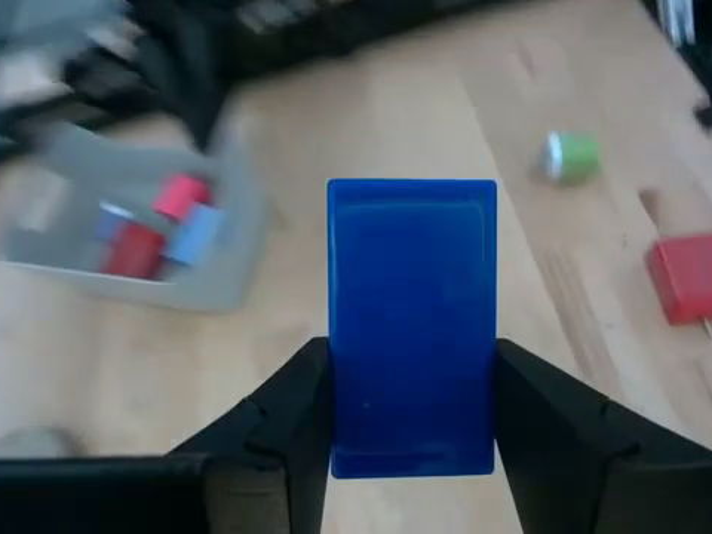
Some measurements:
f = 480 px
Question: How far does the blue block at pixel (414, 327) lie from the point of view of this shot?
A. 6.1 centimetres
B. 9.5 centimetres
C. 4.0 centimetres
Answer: B.

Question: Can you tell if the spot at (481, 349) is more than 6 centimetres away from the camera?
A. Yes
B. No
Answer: A.

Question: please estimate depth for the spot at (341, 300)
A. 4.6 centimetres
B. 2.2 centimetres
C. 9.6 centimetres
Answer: C.

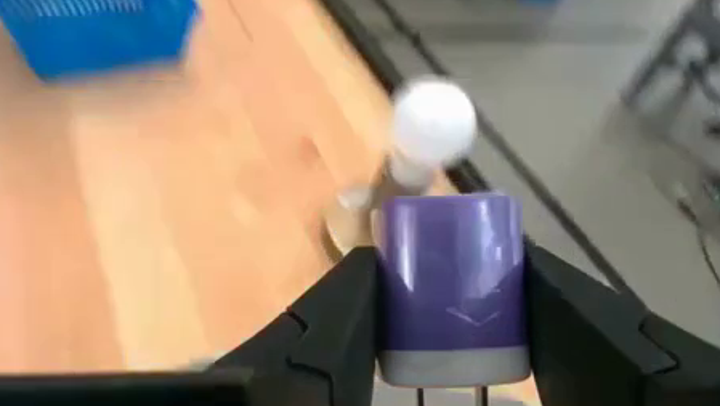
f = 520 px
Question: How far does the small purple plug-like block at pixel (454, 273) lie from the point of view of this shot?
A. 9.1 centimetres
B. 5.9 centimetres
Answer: A.

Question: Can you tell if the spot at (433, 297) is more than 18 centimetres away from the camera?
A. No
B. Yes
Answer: A.

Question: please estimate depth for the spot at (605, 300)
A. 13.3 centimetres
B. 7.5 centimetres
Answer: B.

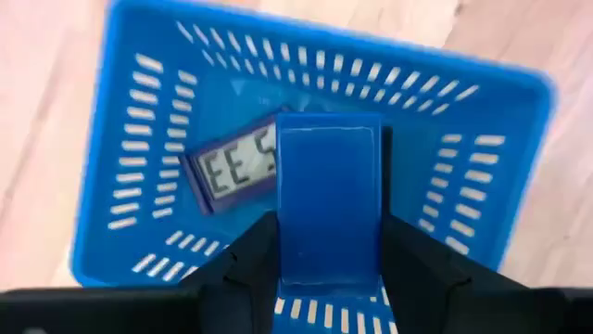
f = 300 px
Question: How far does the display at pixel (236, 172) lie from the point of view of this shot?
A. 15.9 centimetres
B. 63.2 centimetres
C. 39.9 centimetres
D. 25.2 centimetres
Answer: A.

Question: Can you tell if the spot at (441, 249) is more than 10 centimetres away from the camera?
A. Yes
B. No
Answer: B.

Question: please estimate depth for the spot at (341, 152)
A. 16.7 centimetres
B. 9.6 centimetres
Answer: B.

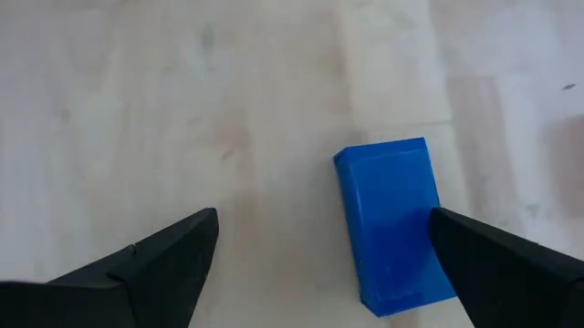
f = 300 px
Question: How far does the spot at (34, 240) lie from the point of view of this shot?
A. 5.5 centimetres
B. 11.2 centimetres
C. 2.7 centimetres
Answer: B.

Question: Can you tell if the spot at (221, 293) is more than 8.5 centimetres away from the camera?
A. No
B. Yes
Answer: B.

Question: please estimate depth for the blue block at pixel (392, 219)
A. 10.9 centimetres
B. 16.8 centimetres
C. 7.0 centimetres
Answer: A.

